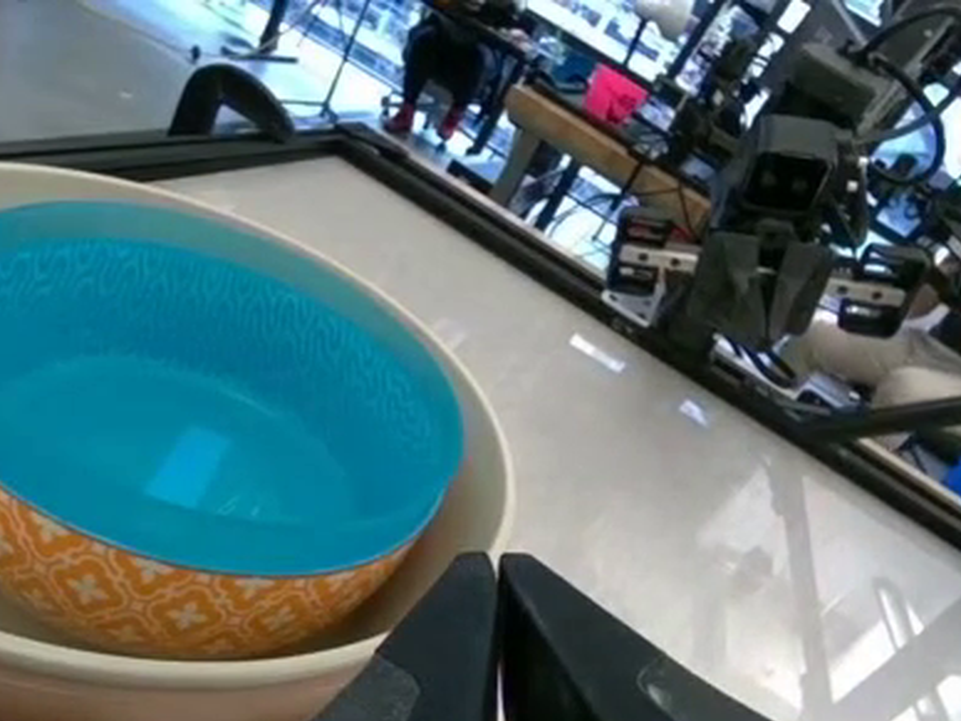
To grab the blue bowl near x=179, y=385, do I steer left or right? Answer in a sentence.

It's left for the blue bowl.

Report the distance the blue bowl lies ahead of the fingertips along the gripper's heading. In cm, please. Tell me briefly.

13.3 centimeters along the approach axis.

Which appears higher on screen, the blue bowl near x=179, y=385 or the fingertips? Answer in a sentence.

In the image, the blue bowl near x=179, y=385 appears higher than the fingertips.

